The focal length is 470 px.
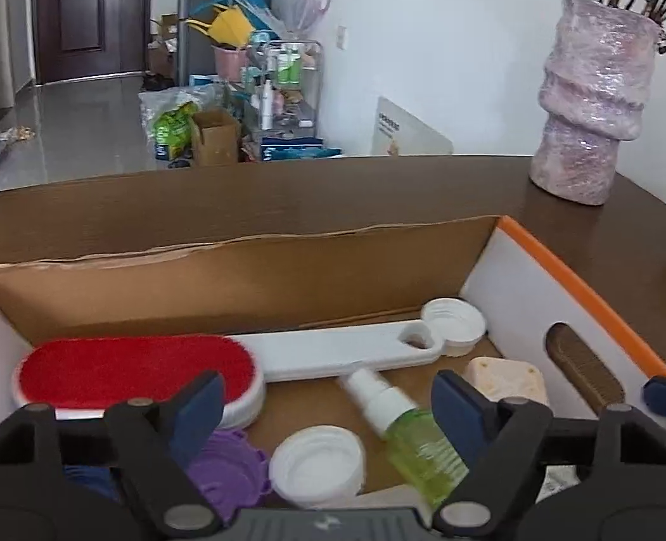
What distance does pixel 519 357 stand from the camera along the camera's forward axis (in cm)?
27.1

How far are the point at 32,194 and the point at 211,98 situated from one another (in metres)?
2.195

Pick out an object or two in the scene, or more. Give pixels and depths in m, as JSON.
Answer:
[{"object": "red brush", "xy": [136, 372], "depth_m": 0.211}, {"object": "white cap", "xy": [318, 465], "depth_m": 0.193}, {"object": "wooden table", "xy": [459, 185], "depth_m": 0.505}, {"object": "cardboard box", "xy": [231, 270], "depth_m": 0.248}, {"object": "green spray bottle", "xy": [412, 438], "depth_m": 0.198}, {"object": "purple lid", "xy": [226, 476], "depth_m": 0.182}]

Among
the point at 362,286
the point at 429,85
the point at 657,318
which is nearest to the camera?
the point at 362,286

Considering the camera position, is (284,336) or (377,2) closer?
(284,336)

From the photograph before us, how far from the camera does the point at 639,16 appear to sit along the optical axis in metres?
0.368

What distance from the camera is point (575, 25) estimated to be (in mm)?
421

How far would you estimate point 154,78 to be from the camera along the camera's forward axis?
357.1 centimetres

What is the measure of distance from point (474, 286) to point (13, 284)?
0.929ft

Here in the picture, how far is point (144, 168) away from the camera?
7.580 feet

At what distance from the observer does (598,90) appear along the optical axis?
427mm

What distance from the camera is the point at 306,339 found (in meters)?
0.250

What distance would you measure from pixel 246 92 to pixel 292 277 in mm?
2046

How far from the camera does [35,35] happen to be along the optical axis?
132.16 inches

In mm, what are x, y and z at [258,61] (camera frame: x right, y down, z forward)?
(-315, -884, 1848)

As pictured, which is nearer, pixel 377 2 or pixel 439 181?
pixel 439 181

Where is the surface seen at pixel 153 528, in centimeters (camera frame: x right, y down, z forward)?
(-2.6, 3.7, 5.7)

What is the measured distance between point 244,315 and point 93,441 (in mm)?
181
